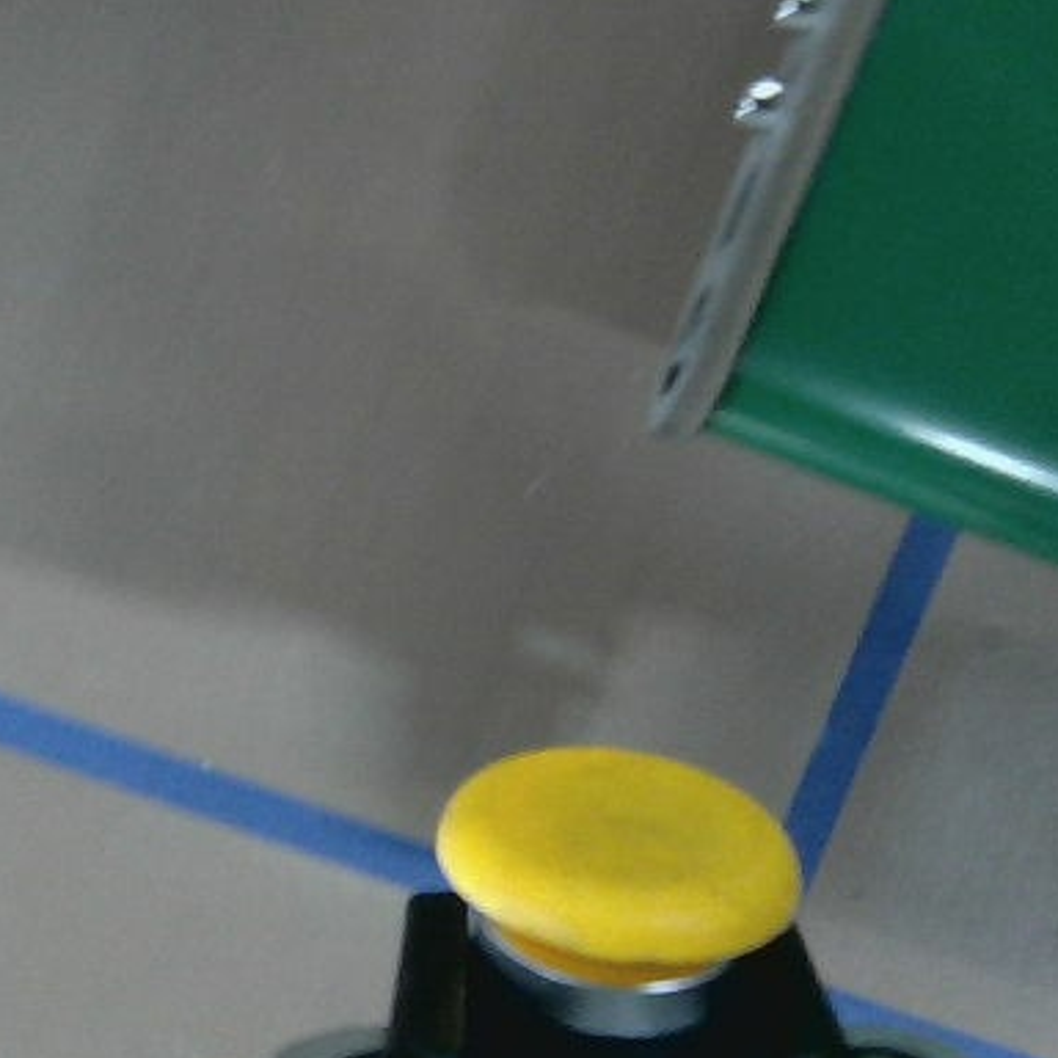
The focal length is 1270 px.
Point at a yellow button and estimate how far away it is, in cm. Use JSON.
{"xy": [626, 869], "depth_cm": 13.7}
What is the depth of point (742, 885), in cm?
13.7
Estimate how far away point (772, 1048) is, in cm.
12.6
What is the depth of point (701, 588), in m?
0.25
